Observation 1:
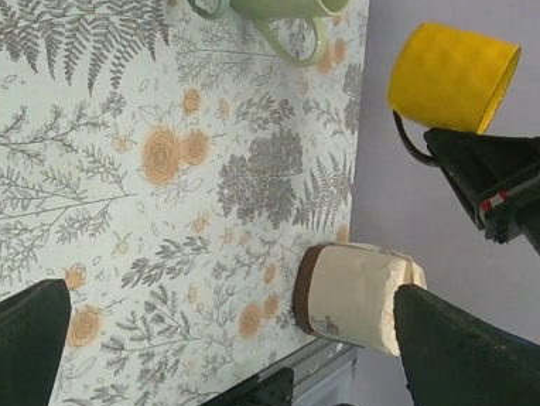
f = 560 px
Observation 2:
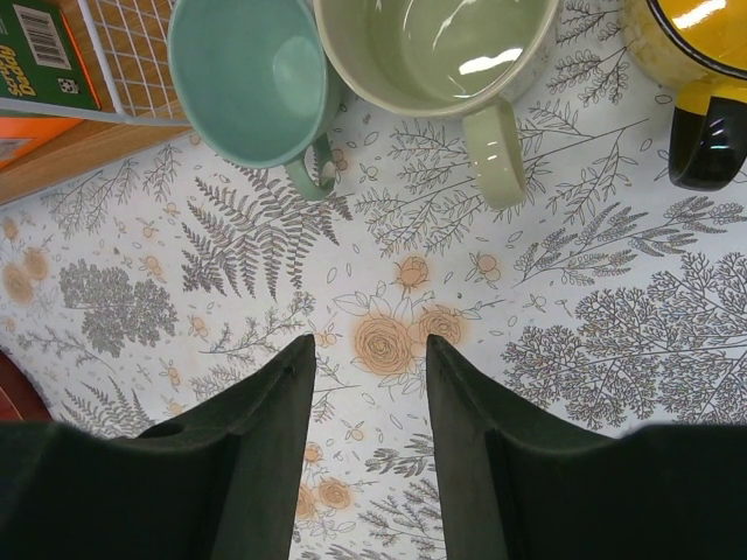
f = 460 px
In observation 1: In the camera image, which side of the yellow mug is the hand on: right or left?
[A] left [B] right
[A]

